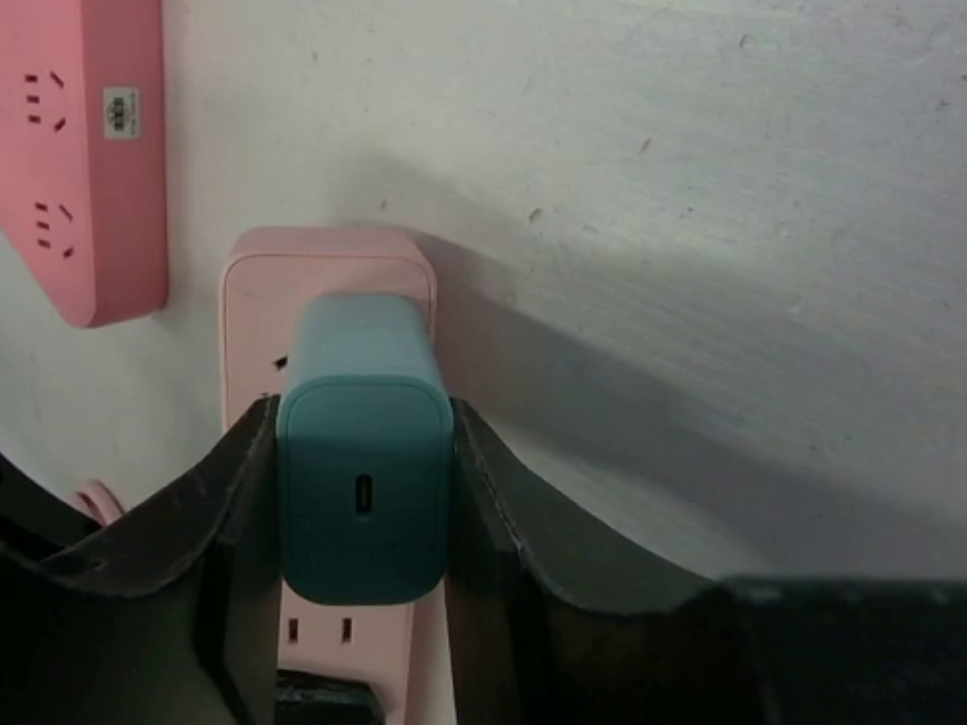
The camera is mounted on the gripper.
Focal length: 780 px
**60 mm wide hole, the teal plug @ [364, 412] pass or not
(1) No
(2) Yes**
2

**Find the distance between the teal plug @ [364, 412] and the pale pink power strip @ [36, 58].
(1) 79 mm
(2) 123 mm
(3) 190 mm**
3

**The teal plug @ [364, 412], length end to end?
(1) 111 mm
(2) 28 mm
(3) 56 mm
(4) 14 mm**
3

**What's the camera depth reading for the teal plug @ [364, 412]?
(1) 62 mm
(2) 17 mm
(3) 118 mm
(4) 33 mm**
3

